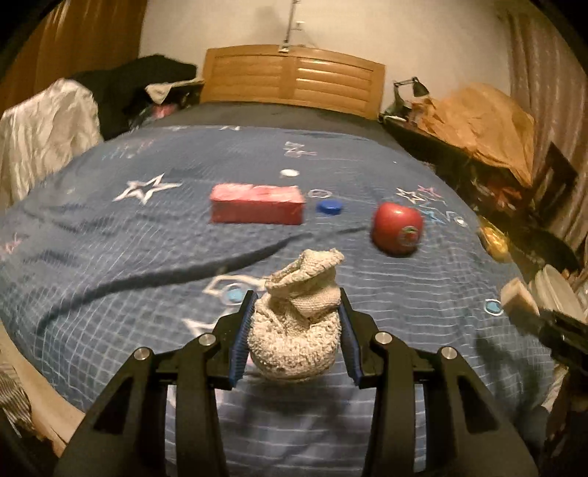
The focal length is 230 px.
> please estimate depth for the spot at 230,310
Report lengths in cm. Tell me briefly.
Maybe 20.4 centimetres.
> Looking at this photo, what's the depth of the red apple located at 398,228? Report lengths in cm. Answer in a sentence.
It's roughly 28.8 centimetres from the lens.
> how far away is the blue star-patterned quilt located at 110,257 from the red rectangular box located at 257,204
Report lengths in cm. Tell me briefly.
Roughly 21.8 centimetres.
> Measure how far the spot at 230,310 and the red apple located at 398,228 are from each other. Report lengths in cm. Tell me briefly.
Straight line: 23.4 centimetres.
